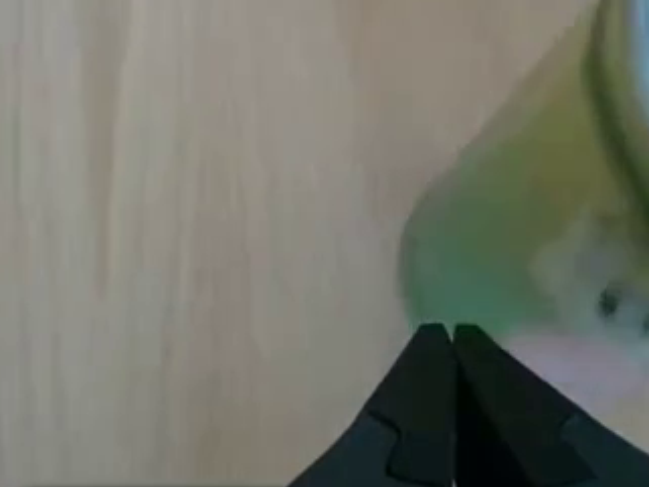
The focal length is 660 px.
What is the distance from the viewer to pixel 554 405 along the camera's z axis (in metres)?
0.075

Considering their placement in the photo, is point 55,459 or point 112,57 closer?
point 55,459

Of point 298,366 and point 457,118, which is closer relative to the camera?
point 298,366

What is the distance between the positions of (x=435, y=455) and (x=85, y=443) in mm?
100

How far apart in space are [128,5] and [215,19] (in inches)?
0.87

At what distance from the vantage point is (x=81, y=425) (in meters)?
0.141

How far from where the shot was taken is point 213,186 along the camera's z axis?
0.163 metres

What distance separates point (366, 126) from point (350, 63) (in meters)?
0.019

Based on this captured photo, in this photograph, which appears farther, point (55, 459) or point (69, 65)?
point (69, 65)

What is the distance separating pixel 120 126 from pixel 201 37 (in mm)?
33

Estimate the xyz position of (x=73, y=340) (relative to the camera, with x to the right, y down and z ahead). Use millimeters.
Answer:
(-54, 21, 146)

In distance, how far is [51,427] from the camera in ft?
0.460

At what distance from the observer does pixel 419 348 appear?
0.096 metres

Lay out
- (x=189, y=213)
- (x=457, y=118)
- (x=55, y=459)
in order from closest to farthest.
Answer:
(x=55, y=459), (x=189, y=213), (x=457, y=118)

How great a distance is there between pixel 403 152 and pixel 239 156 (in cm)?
4.3

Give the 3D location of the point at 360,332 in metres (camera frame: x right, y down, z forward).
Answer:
(0.009, 0.021, 0.157)

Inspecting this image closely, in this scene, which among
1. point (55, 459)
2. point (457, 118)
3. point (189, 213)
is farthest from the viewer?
point (457, 118)

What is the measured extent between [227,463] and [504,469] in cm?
8.7

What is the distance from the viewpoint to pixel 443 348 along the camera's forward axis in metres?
0.095

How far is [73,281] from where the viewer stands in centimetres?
15.0

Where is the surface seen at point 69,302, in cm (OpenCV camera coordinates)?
(-5.6, 1.3, 14.9)

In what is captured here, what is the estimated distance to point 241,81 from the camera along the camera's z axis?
0.567ft

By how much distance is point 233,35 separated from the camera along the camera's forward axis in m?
0.177
